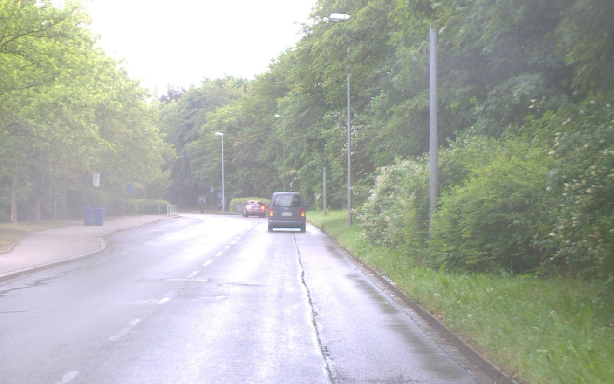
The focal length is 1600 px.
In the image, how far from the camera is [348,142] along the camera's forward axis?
67.9 metres

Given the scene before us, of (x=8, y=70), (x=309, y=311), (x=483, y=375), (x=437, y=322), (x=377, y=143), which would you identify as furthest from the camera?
(x=377, y=143)

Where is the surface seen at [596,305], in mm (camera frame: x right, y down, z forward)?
(2893, 1133, 16022)

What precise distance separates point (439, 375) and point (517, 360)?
76cm

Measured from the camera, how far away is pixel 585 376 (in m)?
11.0

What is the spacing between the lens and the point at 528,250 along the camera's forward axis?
22401 mm

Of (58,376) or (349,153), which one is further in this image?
(349,153)

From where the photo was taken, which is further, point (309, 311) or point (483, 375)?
point (309, 311)

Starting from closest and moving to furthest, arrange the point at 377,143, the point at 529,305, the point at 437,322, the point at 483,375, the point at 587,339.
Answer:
1. the point at 587,339
2. the point at 483,375
3. the point at 529,305
4. the point at 437,322
5. the point at 377,143

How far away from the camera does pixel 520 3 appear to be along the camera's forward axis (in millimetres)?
16423

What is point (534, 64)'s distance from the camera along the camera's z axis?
96.5ft

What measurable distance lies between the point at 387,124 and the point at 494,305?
157ft

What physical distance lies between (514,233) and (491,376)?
8.38 m

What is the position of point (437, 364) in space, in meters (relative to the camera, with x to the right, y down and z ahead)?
(1.21, 1.60, 14.87)

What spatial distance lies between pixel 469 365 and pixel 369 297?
9114 millimetres

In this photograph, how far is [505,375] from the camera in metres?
13.6

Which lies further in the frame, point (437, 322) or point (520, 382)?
point (437, 322)

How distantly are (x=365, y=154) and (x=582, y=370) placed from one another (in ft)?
182

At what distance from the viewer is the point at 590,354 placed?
12128mm

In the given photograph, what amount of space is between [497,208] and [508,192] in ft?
1.12

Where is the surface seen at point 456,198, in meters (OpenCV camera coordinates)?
(2.53, 0.11, 27.08)

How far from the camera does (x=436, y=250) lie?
90.3ft

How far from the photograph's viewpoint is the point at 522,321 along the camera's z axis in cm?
1513
